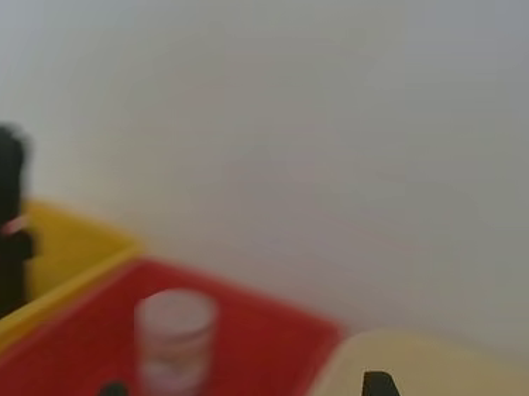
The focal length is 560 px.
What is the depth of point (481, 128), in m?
0.37
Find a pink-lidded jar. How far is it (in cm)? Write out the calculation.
Location: (178, 317)
Opposite edges: (138, 353), (212, 353)
Size in pixels = 212 - 138 = 74 px
Physical size ≈ 4.9 cm
Depth = focal length * physical size / size in pixels = 560 * 4.9 / 74 = 37.1 cm
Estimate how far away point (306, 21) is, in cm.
39.8
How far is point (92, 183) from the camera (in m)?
0.57
